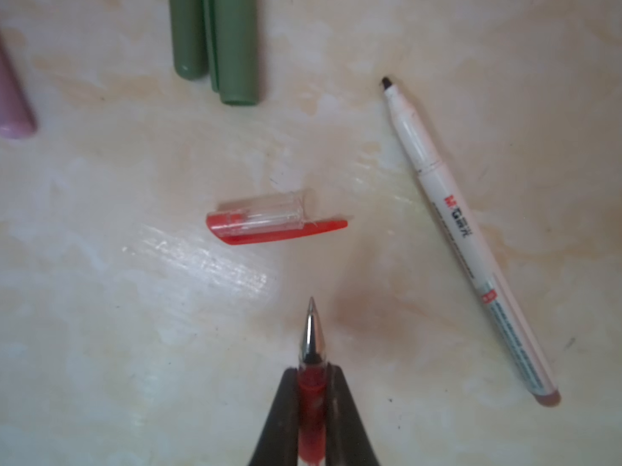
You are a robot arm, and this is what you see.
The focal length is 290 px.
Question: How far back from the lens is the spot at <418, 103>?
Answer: 10 centimeters

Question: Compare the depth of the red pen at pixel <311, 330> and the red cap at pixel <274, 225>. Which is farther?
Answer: The red cap

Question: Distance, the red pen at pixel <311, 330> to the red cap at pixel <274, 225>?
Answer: 4 centimeters

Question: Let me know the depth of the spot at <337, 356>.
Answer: 12 centimeters

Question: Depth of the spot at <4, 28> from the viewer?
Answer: 10 centimeters

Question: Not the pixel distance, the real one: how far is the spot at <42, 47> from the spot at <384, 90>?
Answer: 12 centimeters

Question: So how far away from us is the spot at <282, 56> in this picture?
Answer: 10 centimeters

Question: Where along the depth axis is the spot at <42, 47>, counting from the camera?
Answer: 10 centimeters

